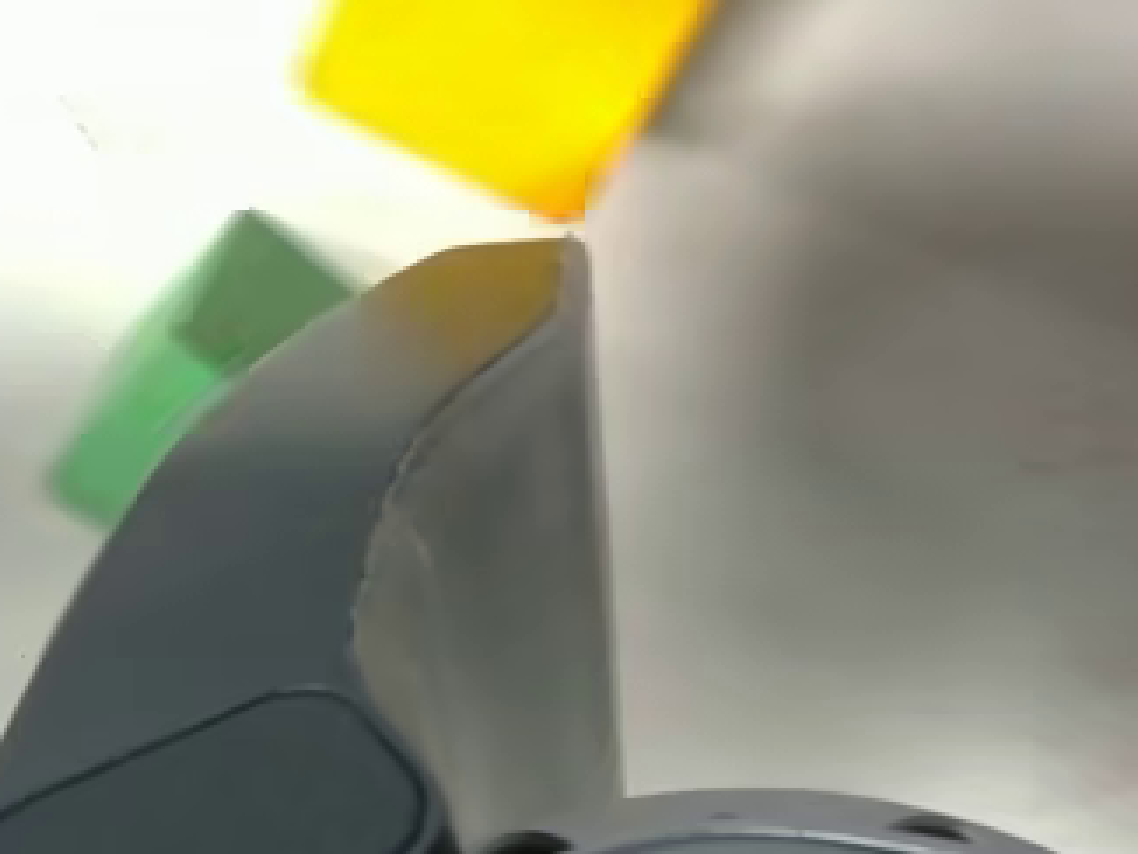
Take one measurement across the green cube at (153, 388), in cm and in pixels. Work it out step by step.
Real span ≈ 5.4 cm
Edge pixels: (54, 485), (301, 246)
Span in the image = sqrt((301 - 54)^2 + (485 - 246)^2) = 344 px
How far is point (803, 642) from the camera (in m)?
0.271
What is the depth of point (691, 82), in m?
0.207
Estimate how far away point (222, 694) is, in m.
0.075
